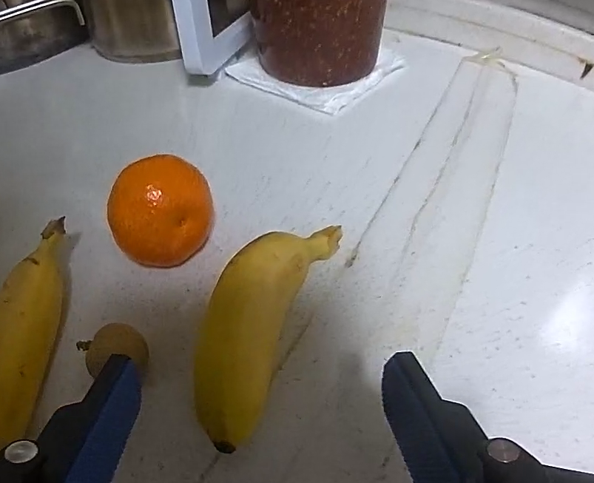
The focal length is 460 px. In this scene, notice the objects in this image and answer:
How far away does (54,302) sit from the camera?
16.3 cm

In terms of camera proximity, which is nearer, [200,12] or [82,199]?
[82,199]

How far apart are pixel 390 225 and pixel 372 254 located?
0.069 ft

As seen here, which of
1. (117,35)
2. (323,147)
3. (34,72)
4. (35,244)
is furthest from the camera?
(34,72)

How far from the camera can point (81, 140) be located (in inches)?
10.59

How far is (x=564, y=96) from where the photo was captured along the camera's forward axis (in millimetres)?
300

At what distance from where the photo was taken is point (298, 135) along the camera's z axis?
26.0cm

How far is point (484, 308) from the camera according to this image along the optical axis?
177 millimetres

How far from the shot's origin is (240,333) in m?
0.145

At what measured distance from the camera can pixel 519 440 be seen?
0.138m

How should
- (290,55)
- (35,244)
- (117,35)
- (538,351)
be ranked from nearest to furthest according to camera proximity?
(538,351) < (35,244) < (290,55) < (117,35)

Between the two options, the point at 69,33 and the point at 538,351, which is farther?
the point at 69,33

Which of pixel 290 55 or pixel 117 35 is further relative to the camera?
pixel 117 35

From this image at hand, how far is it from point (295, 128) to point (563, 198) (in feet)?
0.530

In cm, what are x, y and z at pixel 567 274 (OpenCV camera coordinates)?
(12.8, 1.6, 18.8)

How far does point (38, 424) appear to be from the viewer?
0.465 ft

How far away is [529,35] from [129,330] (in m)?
0.362

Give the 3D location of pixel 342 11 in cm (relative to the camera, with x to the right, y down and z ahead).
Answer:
(2.9, -13.9, 25.1)

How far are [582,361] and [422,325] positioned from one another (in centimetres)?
7.3

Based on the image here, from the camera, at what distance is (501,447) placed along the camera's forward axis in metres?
0.075

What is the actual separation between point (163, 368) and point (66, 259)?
0.268 feet

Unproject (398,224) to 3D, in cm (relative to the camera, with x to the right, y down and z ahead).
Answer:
(4.8, -0.8, 21.0)

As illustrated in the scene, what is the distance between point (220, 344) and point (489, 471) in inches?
3.71
